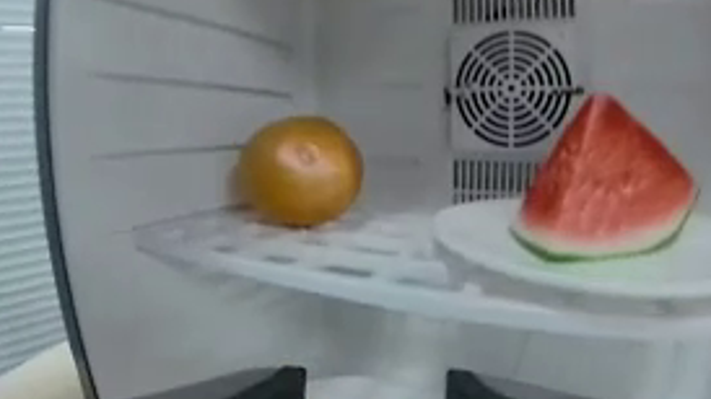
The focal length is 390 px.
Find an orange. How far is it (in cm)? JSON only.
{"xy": [302, 169], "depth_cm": 20.0}
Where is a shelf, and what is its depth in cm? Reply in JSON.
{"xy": [307, 257], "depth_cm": 17.1}
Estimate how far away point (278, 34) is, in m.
0.292
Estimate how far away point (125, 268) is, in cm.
19.1
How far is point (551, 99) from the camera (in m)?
0.254
